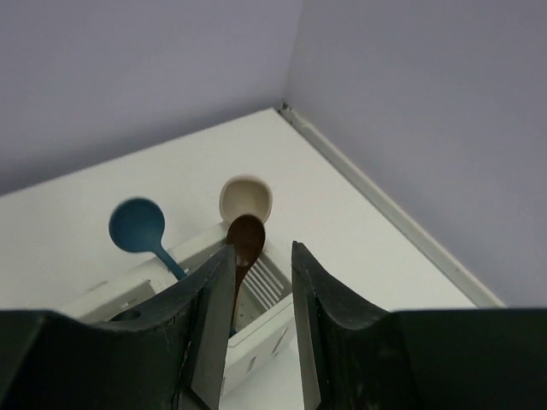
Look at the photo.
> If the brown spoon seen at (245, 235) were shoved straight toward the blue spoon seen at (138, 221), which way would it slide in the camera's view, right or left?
left
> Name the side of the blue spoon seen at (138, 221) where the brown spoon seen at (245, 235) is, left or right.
right
